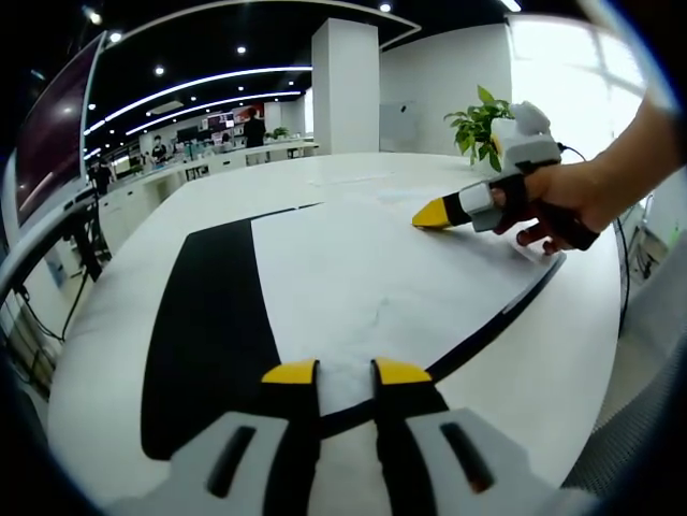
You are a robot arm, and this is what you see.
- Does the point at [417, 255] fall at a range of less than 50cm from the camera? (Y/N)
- Y
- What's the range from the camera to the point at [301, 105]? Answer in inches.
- 224.5in
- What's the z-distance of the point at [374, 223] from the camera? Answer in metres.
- 0.274m
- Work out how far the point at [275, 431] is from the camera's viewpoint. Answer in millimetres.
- 56mm
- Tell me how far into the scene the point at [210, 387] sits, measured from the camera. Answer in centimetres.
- 10.2cm
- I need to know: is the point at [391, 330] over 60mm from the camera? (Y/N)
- Y
